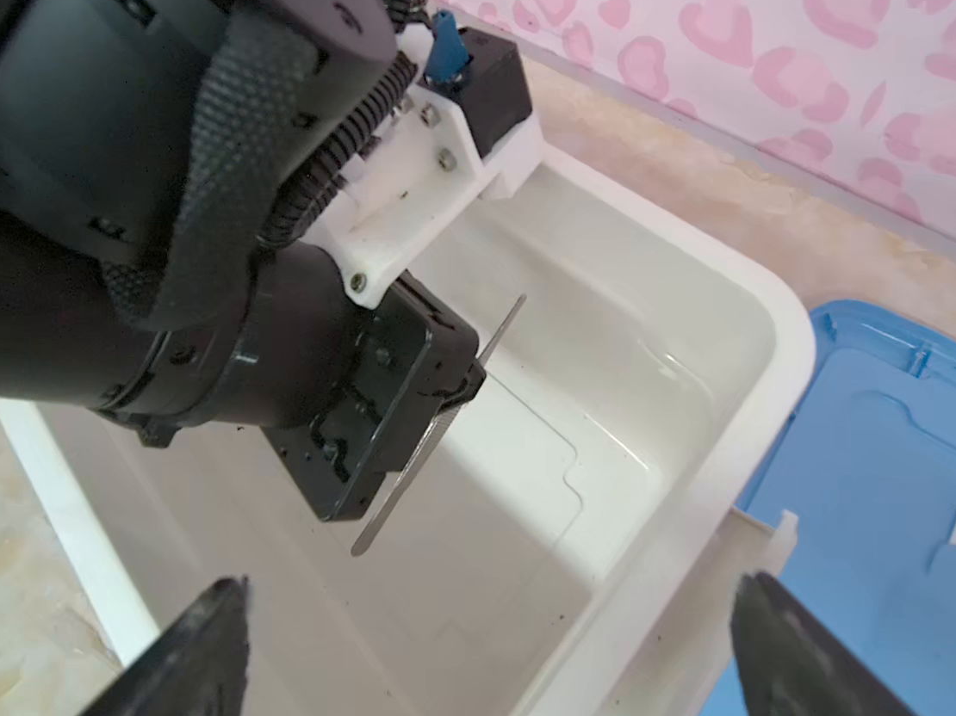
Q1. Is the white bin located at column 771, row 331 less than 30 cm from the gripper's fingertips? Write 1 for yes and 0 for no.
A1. 1

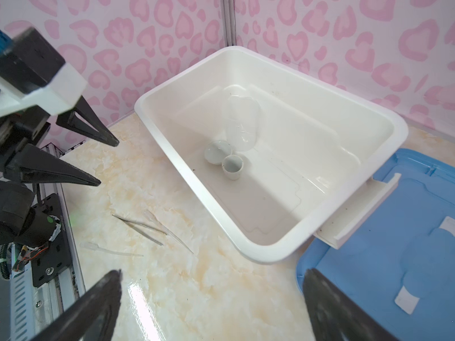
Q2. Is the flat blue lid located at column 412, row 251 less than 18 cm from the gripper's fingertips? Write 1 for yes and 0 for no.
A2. 0

